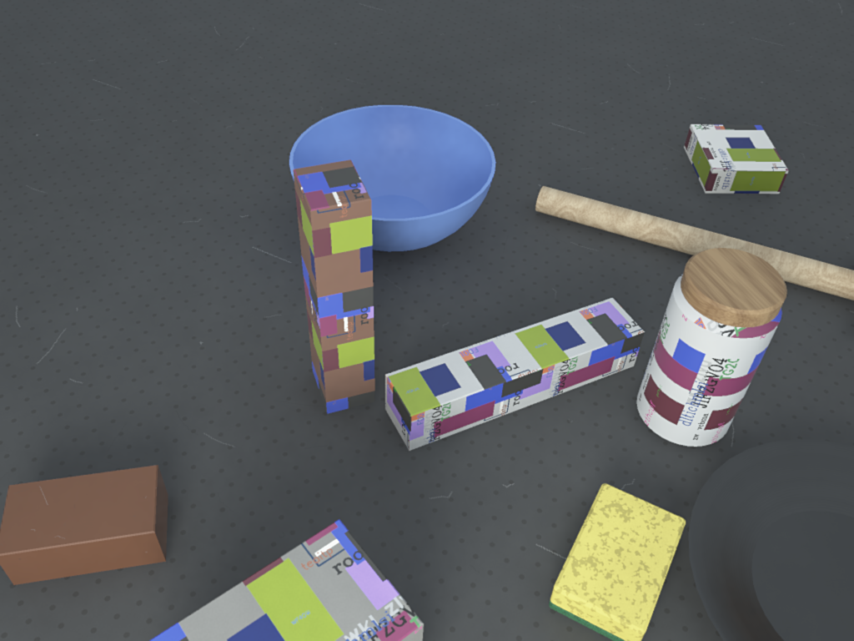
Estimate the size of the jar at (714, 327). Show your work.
Physical span ≈ 14.6 cm
Edge pixels: (663, 436), (750, 253)
Apparent span = √((750 - 663)² + (436 - 253)²) = 203 px
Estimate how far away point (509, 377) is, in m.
0.585
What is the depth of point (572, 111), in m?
0.935
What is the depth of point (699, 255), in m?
0.536
